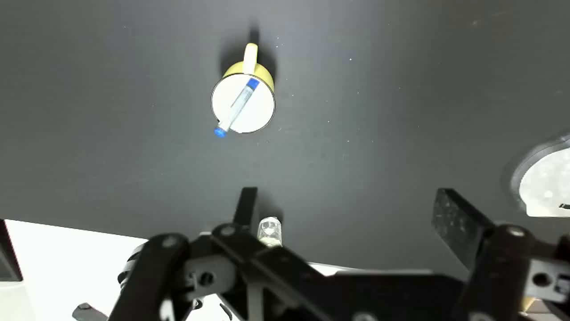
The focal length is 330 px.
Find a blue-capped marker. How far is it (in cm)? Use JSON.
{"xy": [224, 124], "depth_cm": 48.6}
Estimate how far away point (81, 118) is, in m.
0.590
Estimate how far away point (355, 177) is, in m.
0.661
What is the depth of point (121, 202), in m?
0.696
